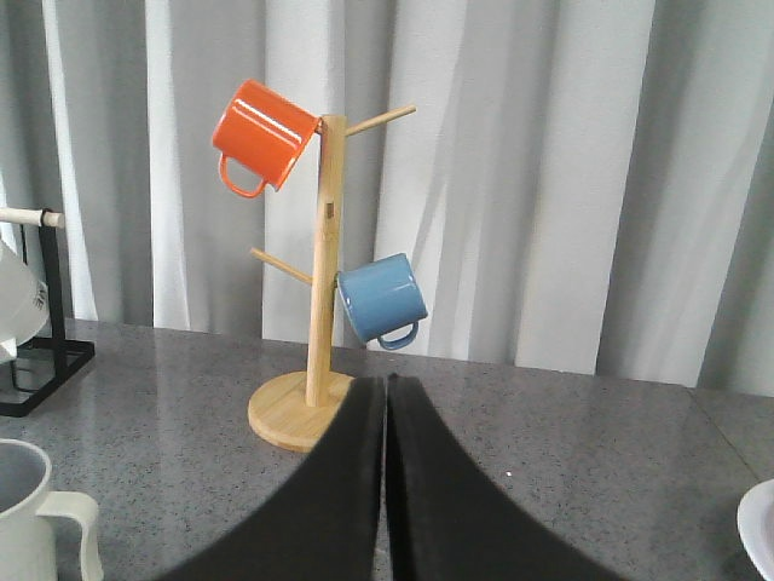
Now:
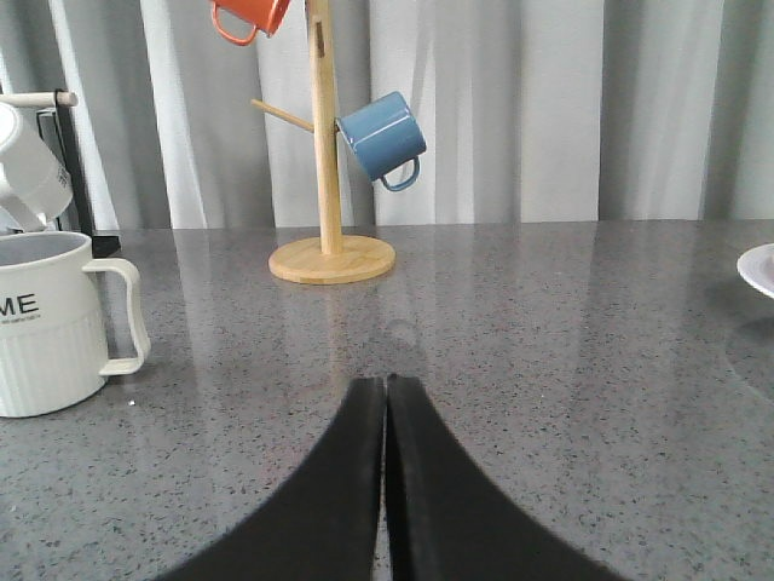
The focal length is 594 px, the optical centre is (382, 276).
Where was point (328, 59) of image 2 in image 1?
[336, 221]
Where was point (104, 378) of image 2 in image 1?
out of view
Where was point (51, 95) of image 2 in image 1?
[38, 214]
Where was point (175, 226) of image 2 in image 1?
[157, 325]
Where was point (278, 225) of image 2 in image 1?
[264, 337]
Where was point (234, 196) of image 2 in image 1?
[222, 298]
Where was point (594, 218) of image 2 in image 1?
[591, 372]
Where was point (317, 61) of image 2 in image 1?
[324, 222]
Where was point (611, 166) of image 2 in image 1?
[614, 322]
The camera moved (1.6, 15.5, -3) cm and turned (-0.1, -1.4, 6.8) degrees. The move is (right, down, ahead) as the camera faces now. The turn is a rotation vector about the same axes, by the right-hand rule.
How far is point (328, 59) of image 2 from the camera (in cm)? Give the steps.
In image 1: (336, 221)
Lens distortion: small
With the camera's turn undone = (336, 221) rotated by (0.1, 1.4, -6.8) degrees = (344, 225)
Shift in y = 225 - 59 = 166 px
Pixels from centre = 225 - 276 = -51 px
Depth = (focal length * move down - pixels from centre * move ahead) / shift = (594 * 15.5 - (-51) * (-3)) / 166 = (9207 - 153) / 166 = 9054 / 166 = 54.5 cm
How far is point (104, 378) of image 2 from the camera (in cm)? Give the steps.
In image 1: out of view, so can't triangulate
Estimated depth ≈ 39.6 cm
